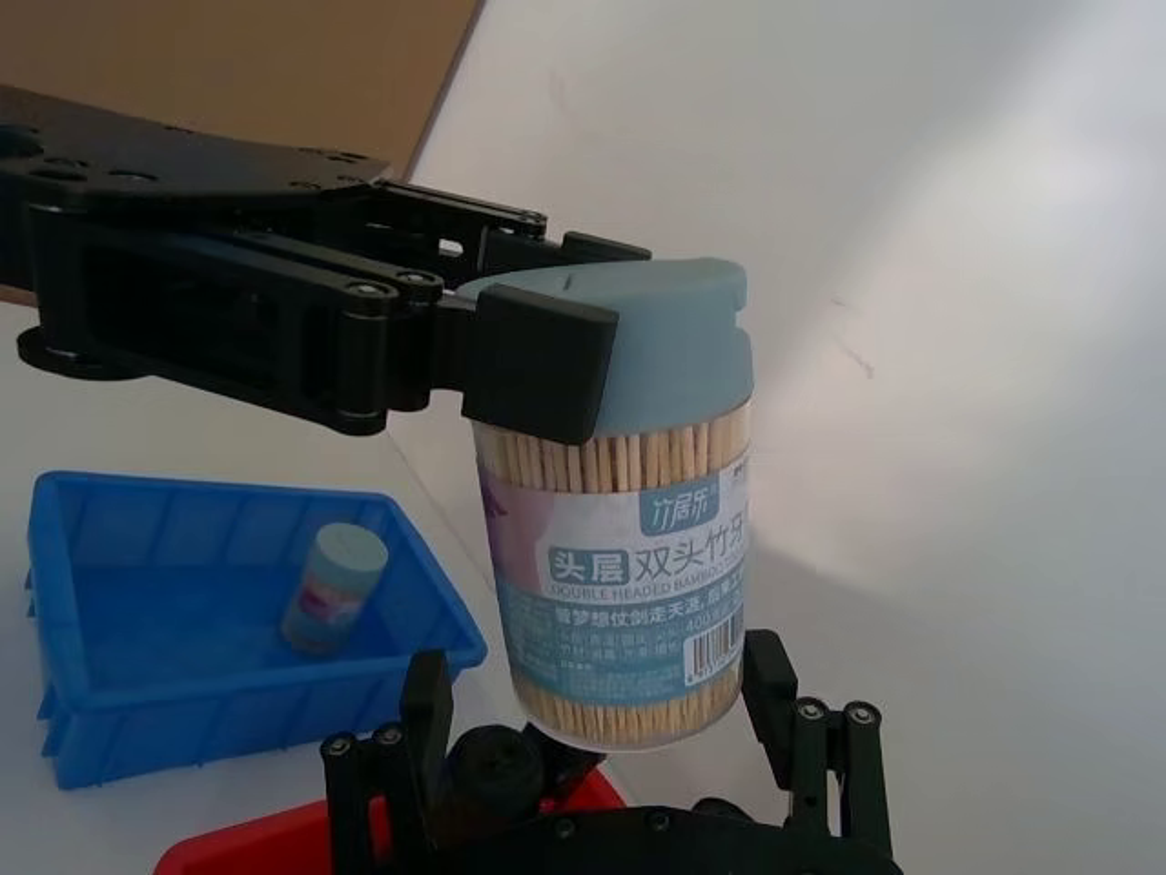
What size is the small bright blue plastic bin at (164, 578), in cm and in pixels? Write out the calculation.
Actual span ≈ 24.3 cm
Edges: (39, 631), (465, 607)
Span in pixels = √((465 − 39)² + (631 − 607)²) = 427 px
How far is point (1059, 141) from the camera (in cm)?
38.6
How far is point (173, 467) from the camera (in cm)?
59.2
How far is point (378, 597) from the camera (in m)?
0.56
